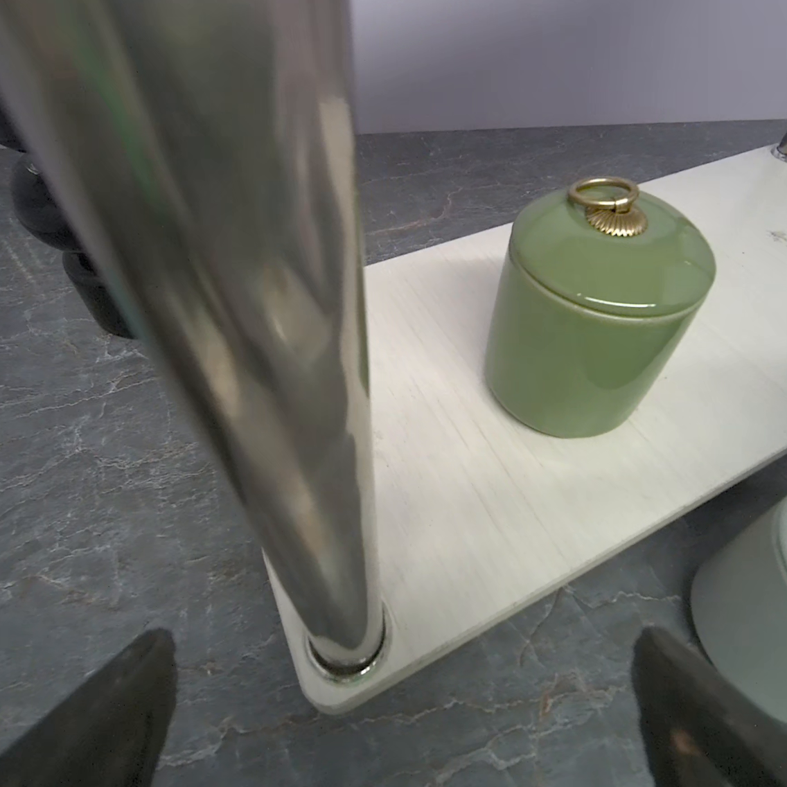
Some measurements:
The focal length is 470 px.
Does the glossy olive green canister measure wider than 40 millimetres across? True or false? true
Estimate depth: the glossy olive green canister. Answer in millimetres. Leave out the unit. 159
